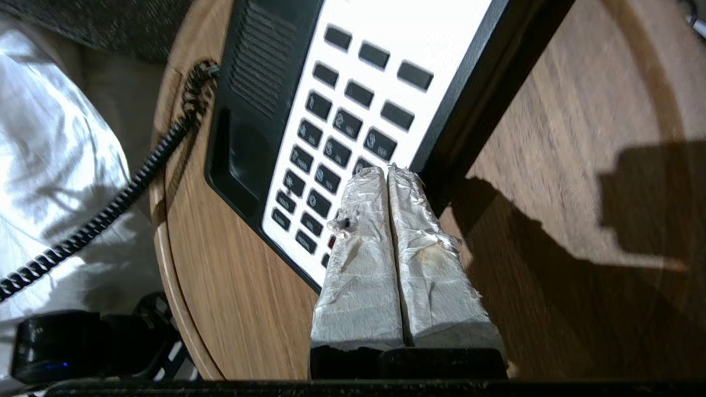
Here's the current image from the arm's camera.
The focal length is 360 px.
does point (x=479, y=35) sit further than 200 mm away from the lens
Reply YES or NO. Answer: NO.
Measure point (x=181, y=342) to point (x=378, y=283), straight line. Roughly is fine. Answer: About 606 mm.
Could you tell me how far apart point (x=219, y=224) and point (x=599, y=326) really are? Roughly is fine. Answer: About 270 mm.
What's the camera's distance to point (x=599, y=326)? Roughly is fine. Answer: About 154 mm.
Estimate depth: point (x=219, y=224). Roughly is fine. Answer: About 303 mm.
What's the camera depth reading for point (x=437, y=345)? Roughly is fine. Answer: About 66 mm.
